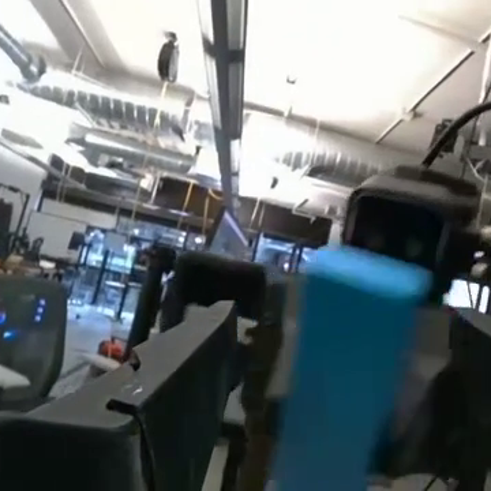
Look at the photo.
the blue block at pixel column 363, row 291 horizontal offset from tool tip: right by 0.1 cm
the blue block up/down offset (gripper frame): up by 1.5 cm
